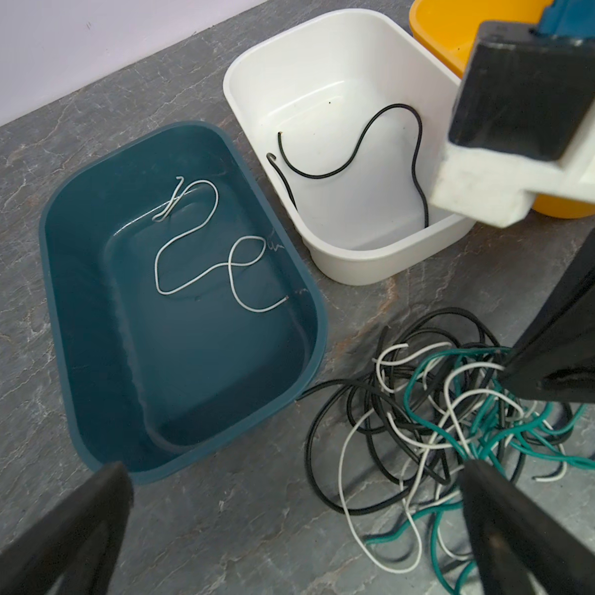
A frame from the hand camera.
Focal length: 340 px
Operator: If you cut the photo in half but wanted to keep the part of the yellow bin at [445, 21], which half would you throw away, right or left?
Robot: left
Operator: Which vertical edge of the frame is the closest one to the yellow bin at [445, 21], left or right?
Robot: right
